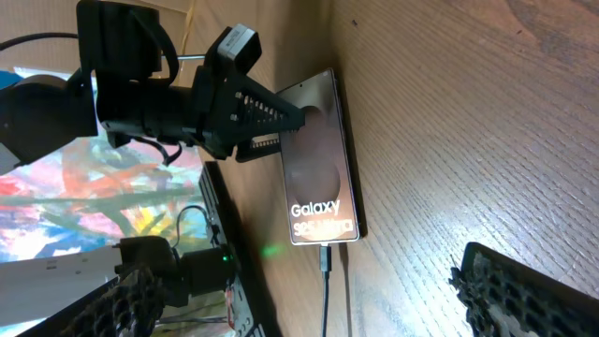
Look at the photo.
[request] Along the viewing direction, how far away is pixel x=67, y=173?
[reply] 0.916m.
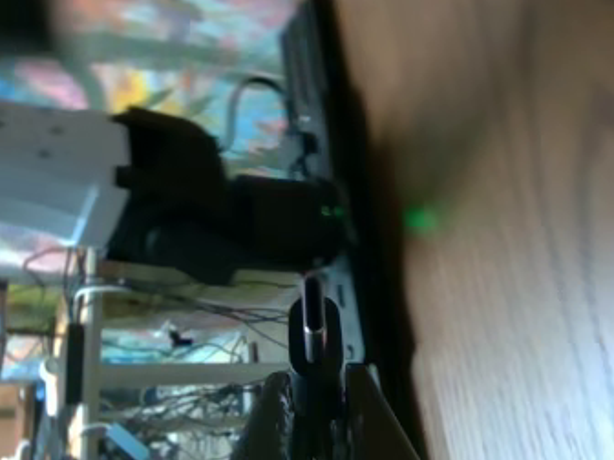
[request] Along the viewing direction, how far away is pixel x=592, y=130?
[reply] 0.252m.
